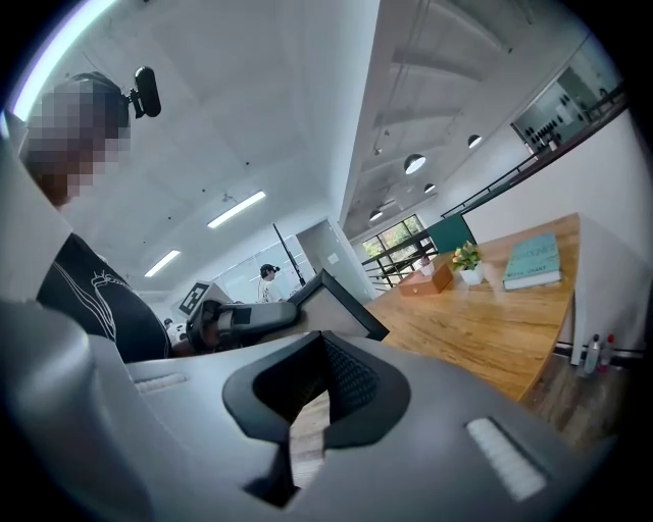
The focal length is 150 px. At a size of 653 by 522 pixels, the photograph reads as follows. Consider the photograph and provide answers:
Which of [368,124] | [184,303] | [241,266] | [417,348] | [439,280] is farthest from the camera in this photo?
[241,266]

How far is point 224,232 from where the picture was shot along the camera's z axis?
3.77m

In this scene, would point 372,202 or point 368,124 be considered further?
point 372,202

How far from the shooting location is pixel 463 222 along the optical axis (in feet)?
2.43

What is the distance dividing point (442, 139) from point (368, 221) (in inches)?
151.07

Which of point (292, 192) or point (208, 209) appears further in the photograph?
point (292, 192)

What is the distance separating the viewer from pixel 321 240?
4.05 metres

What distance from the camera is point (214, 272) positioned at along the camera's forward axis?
356.8 centimetres

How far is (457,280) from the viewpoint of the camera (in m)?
0.53

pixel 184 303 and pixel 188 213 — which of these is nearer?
pixel 184 303

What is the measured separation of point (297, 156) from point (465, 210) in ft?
10.88

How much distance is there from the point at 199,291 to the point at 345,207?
3188 millimetres

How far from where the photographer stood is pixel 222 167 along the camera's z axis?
7.791 feet

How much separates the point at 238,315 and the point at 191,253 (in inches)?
201.23

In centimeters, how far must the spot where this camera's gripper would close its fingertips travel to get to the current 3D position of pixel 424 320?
51.7

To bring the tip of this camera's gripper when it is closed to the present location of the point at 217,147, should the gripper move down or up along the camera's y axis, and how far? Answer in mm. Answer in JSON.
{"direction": "up", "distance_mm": 1917}

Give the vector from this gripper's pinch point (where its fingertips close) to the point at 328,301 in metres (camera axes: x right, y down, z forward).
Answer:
(0.010, -0.008, 0.050)

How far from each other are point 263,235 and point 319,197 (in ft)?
5.75

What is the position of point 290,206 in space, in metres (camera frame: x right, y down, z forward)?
(-0.895, -1.333, 3.828)

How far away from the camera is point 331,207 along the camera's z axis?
3775mm

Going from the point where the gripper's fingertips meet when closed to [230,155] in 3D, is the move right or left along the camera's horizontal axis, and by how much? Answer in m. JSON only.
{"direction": "left", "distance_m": 1.702}

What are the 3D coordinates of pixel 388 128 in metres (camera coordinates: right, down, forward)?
(1.382, -2.828, 2.662)

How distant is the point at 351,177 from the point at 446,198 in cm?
586.1

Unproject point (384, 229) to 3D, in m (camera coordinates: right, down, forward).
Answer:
(2.314, -1.104, 5.784)

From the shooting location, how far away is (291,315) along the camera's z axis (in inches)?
6.12

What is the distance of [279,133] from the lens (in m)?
2.29

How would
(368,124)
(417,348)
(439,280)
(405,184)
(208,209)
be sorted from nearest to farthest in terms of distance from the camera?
(417,348) < (439,280) < (368,124) < (208,209) < (405,184)
